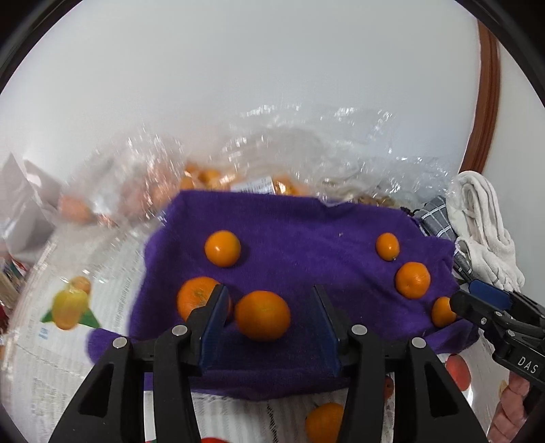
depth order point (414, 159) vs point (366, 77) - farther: point (414, 159)
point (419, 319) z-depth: 17.1 cm
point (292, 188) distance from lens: 27.4 cm
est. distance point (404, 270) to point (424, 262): 6.4 cm
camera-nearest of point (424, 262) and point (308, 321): point (308, 321)
